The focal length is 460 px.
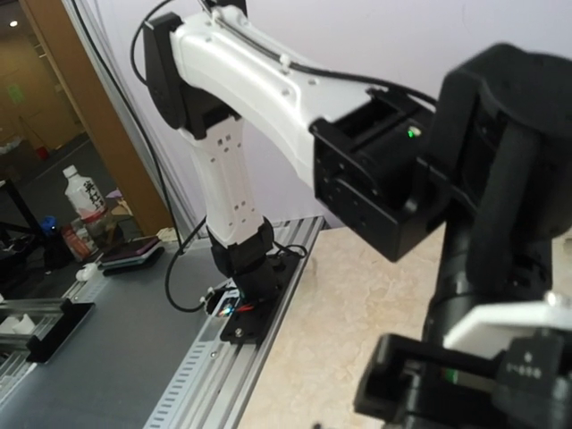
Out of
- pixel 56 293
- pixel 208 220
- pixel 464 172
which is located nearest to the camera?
pixel 464 172

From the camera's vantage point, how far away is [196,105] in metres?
0.426

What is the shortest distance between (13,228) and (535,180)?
3.934 metres

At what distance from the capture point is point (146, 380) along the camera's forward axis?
625 millimetres

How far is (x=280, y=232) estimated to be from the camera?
868 millimetres

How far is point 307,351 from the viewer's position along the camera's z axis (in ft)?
1.862

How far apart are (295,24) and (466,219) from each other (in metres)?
0.553

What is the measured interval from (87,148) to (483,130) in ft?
19.501

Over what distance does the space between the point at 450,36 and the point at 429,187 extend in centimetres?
50.1

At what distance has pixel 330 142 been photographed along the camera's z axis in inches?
9.70

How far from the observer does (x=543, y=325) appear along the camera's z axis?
99mm

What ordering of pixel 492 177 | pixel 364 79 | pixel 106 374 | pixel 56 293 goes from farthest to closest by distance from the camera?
pixel 56 293
pixel 106 374
pixel 364 79
pixel 492 177

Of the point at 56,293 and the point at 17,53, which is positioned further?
the point at 17,53

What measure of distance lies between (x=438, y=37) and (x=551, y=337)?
0.627 metres

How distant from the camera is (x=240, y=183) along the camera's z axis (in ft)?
1.768

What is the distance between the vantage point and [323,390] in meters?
0.504

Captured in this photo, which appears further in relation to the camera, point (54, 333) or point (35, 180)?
point (35, 180)

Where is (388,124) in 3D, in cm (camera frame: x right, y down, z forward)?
(6.1, -5.1, 25.3)

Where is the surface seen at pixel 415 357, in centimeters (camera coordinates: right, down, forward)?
(4.8, 5.1, 15.5)

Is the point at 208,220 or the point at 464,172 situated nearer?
the point at 464,172

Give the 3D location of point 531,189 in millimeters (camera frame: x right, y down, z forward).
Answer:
(94, -9, 159)

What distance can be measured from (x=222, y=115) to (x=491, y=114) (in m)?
0.337

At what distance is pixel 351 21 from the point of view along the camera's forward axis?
64.8 cm
